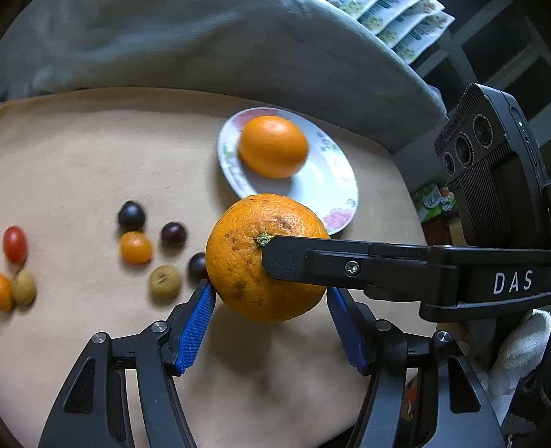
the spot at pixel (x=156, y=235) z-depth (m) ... 0.170
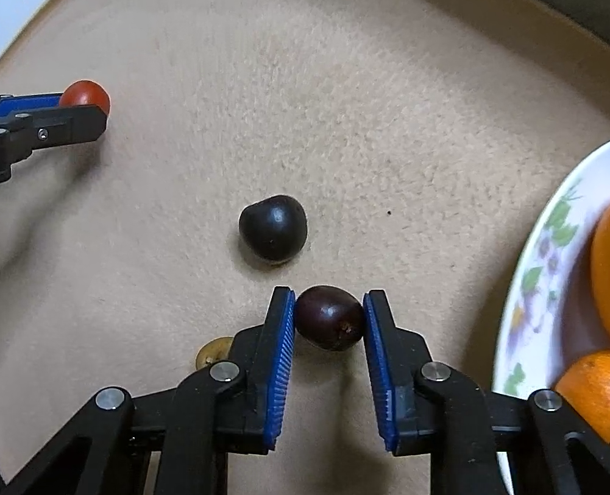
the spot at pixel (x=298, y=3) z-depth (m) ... 0.183
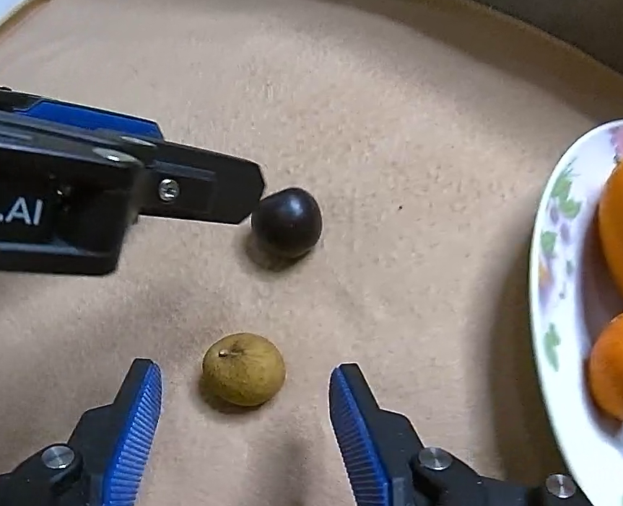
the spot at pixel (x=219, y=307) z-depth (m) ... 0.169
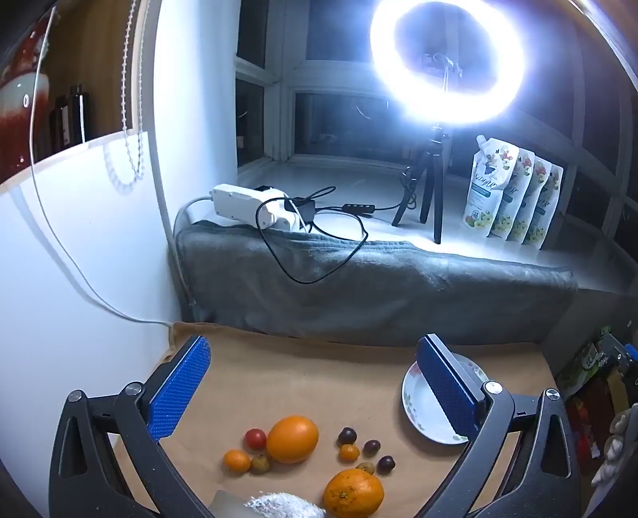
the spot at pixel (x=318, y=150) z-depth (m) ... 1.019
